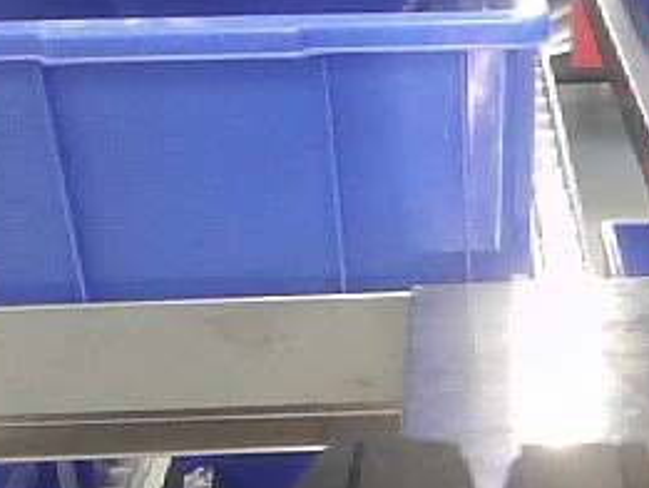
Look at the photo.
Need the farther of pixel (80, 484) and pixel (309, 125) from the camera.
pixel (80, 484)
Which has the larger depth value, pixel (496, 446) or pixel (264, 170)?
pixel (264, 170)
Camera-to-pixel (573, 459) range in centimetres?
approx. 11.2 cm
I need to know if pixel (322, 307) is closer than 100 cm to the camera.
yes
